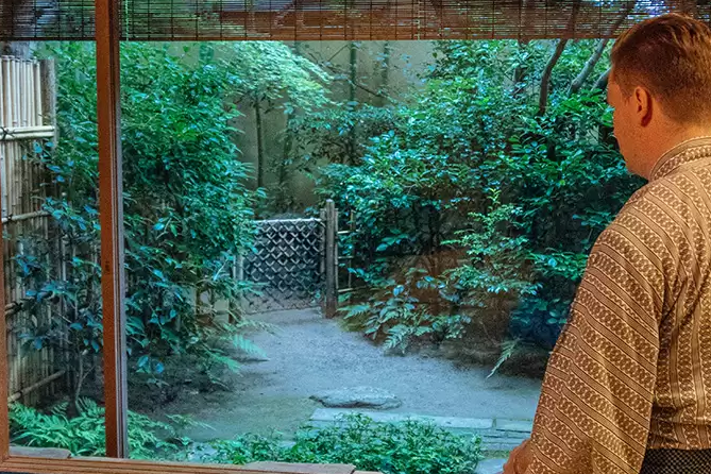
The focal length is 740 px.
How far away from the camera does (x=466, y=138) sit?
13.0 ft

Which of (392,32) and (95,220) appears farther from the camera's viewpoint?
(95,220)

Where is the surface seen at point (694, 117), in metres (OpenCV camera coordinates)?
(0.66, -0.23, 1.37)

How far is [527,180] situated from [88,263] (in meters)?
2.43

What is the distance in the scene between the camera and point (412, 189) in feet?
13.4

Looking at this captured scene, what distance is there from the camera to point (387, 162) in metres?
4.18

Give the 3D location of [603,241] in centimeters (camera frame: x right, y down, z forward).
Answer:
(47, 1, 136)

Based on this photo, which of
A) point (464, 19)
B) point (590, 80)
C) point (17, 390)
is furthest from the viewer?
point (17, 390)

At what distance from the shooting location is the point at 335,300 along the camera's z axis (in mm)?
4494

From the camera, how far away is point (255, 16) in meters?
3.10

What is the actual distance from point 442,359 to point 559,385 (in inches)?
111

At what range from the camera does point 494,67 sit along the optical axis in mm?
3735

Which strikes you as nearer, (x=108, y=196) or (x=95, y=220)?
(x=108, y=196)

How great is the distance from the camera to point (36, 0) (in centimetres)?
329

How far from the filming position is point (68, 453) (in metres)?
3.42

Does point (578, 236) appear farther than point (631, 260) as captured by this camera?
Yes

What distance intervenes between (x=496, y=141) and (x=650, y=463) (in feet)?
8.51

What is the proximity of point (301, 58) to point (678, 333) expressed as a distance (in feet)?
11.8

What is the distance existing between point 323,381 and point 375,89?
1.76 m

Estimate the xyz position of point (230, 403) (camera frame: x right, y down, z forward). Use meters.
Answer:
(-0.73, 0.98, 4.56)

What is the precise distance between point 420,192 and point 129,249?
63.9 inches

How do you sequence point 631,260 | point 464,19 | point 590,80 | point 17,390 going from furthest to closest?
point 17,390, point 590,80, point 464,19, point 631,260

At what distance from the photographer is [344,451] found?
415 cm
